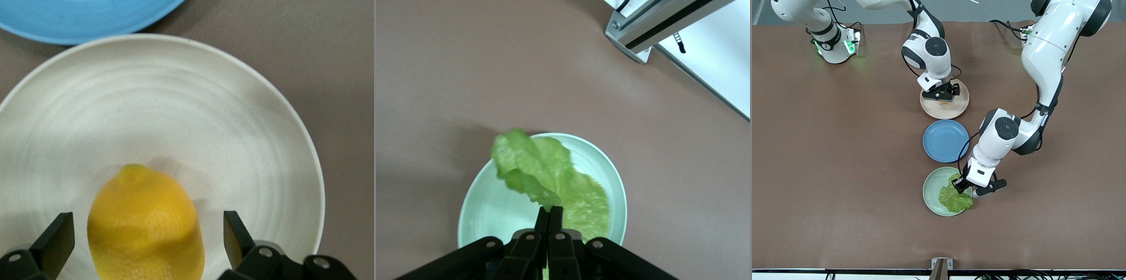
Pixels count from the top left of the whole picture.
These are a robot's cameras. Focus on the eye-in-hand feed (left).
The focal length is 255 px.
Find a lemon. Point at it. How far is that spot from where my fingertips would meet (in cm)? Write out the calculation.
Where the fingertips would meet: pixel (149, 215), depth ≈ 16.4 cm
Lemon: pixel (146, 227), depth ≈ 13.2 cm
Forward = object depth - fingertip depth = 13.2 - 16.4 = -3.2 cm
Right of the fingertips ≈ 0.1 cm
Down from the fingertips ≈ -0.6 cm
Distance = sqrt(forward^2 + right^2 + down^2) = sqrt((-3.2)^2 + 0.1^2 + (-0.6)^2) = 3.3 cm
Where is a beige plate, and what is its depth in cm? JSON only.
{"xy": [151, 115], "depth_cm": 17.2}
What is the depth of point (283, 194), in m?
0.166
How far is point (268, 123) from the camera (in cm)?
15.6
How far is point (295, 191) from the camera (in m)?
0.161
